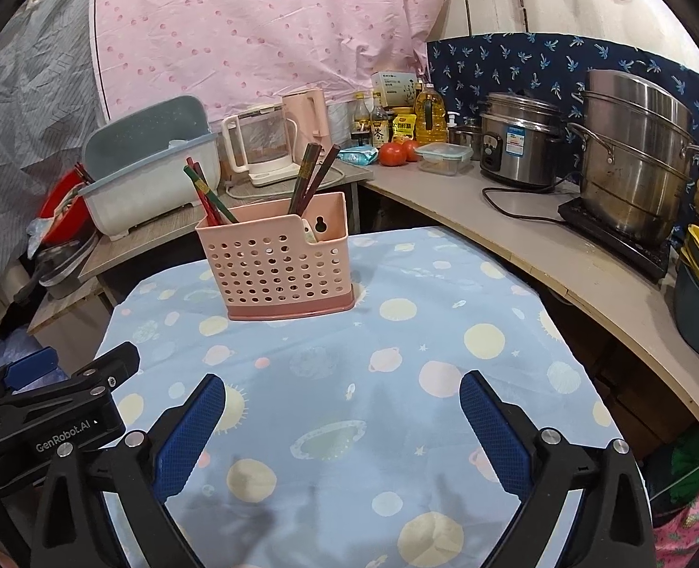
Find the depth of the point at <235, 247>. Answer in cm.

around 33.2cm

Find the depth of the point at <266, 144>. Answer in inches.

around 36.3in

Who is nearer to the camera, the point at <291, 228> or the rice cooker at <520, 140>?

the point at <291, 228>

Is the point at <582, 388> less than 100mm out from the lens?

no

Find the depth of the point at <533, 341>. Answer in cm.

around 31.1cm

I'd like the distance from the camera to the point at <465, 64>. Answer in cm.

around 85.4cm

